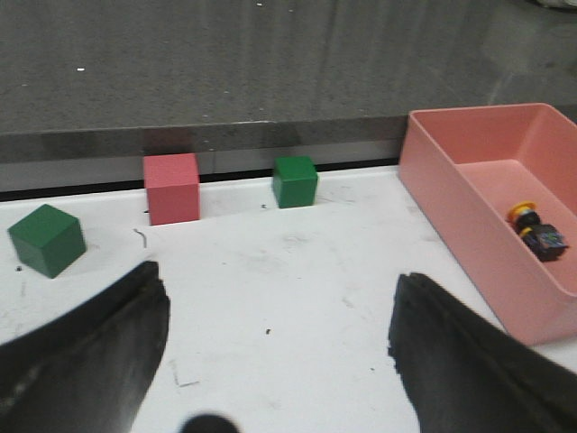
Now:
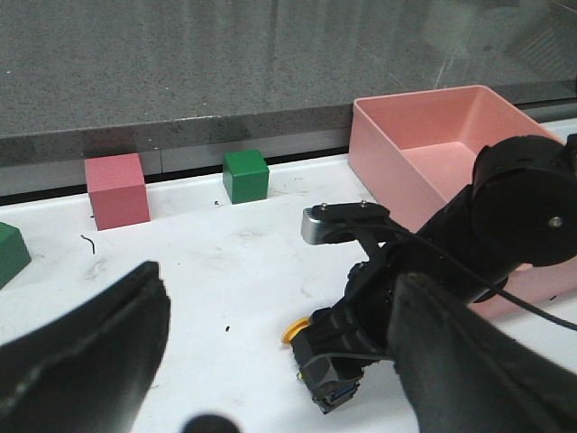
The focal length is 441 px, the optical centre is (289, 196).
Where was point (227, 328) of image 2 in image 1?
[268, 331]
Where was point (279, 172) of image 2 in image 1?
[327, 180]
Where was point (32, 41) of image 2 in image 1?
[103, 41]
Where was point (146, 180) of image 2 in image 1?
[199, 180]
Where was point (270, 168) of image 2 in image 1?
[320, 175]
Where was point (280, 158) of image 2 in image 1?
[330, 165]
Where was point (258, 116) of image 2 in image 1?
[311, 124]
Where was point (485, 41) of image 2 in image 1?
[551, 57]
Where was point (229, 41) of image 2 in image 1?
[287, 48]
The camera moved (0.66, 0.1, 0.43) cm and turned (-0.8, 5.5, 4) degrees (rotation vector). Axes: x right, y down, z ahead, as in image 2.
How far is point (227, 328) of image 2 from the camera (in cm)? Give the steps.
Match in image 1: (268, 331)
Lens distortion: small
With the camera's turn undone = (268, 331) rotated by (0.8, -5.5, -4) degrees = (235, 328)
Disparity in x = 235 - 227 = 8 px, too small to triangulate
Depth ≈ 43.8 cm
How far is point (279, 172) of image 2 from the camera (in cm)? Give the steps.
Match in image 1: (327, 180)
Lens distortion: small
With the camera's turn undone = (327, 180) rotated by (0.8, -5.5, -4) degrees = (283, 173)
Disparity in x = 283 - 279 = 4 px, too small to triangulate
Depth ≈ 63.4 cm
